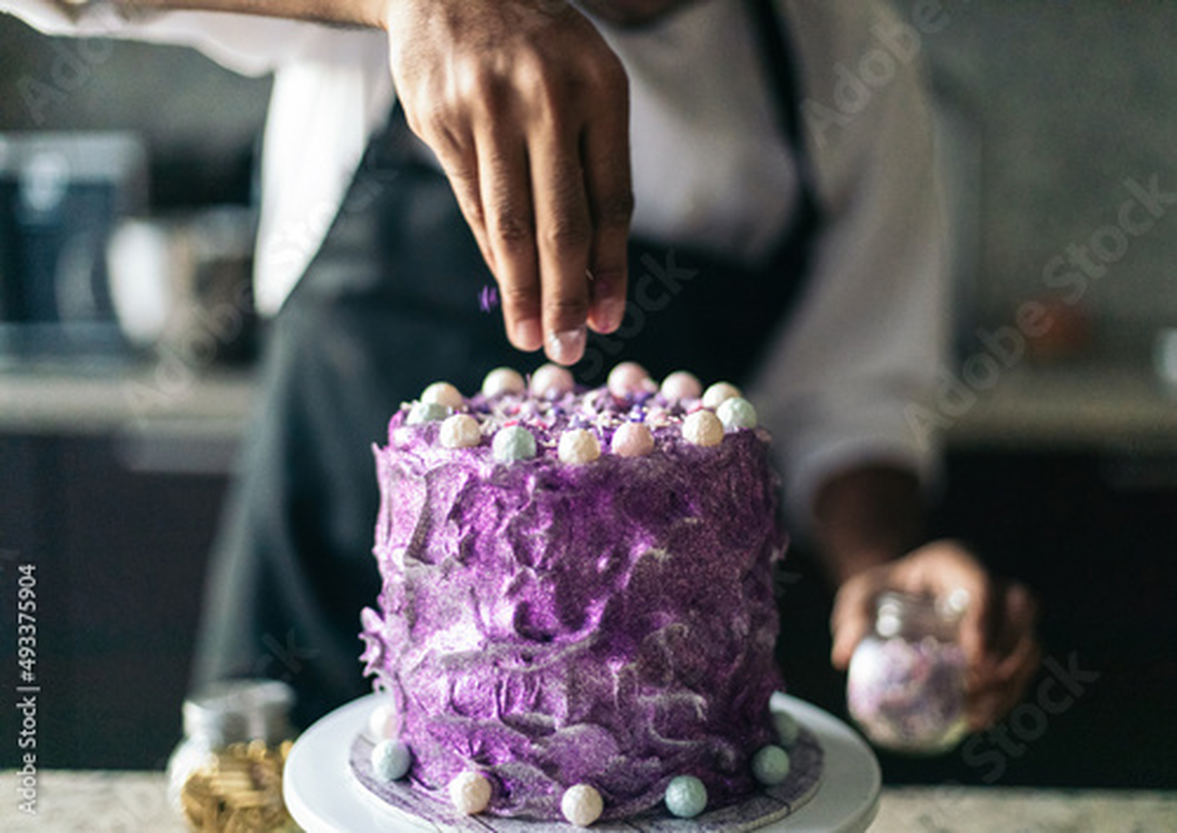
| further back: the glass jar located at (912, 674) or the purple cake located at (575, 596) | the glass jar |
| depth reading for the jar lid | 747 millimetres |
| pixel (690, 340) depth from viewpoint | 1015 millimetres |
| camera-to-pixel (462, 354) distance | 995 millimetres |
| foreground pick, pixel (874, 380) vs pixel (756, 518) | pixel (756, 518) |
